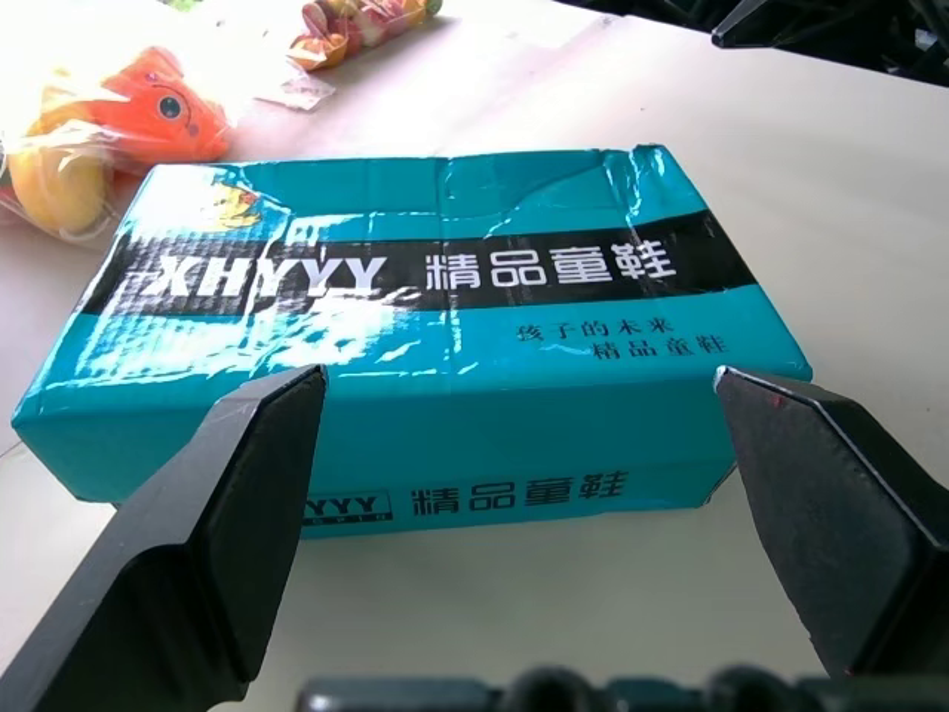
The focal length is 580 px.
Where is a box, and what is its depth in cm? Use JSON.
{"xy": [447, 340], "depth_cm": 16.3}
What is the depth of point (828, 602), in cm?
7.3
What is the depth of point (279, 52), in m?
0.46
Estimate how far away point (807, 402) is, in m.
0.08
